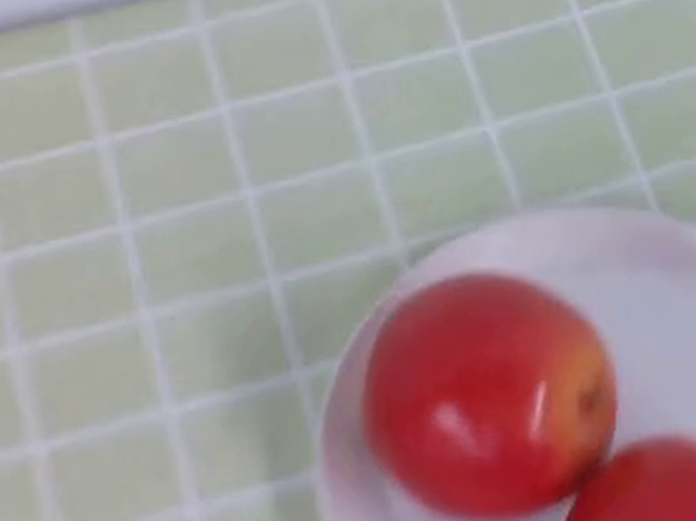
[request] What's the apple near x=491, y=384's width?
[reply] Looks like 3.2 in.
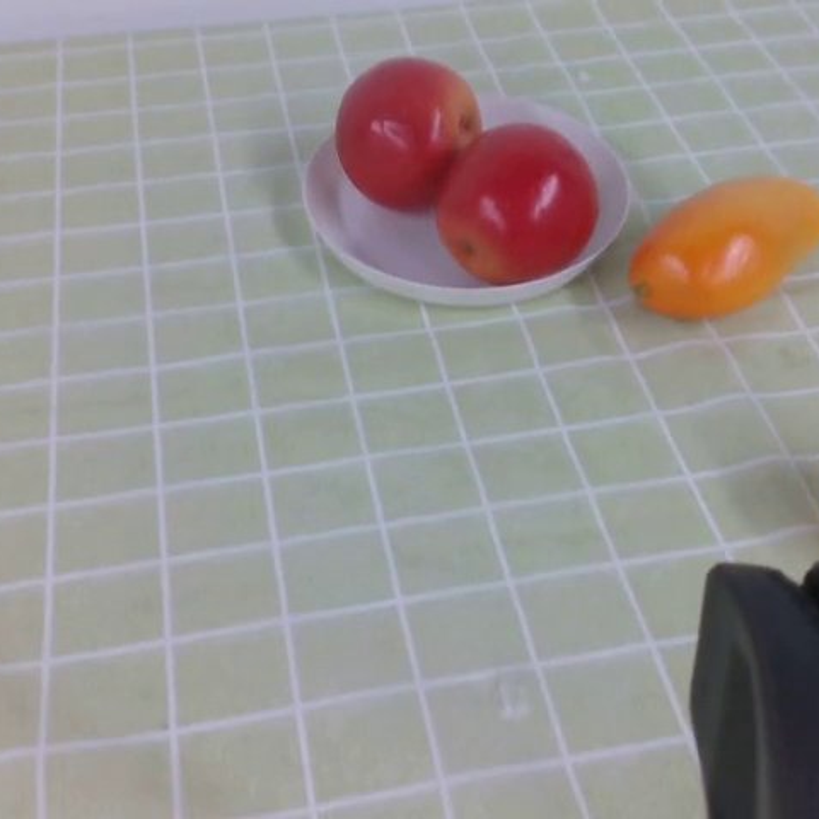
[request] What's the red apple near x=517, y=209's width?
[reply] Looks like 3.2 in.
